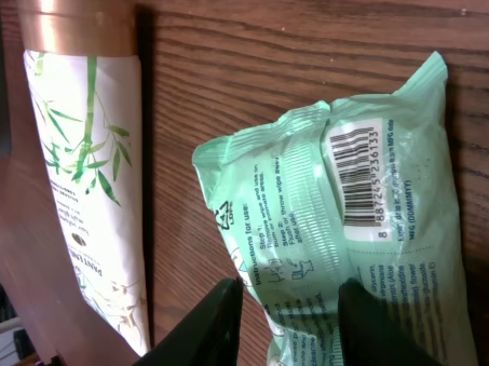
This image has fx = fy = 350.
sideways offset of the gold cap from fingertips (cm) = 9.1 left
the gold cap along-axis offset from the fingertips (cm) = 8.5
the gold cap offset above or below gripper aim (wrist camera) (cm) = 6.6 up
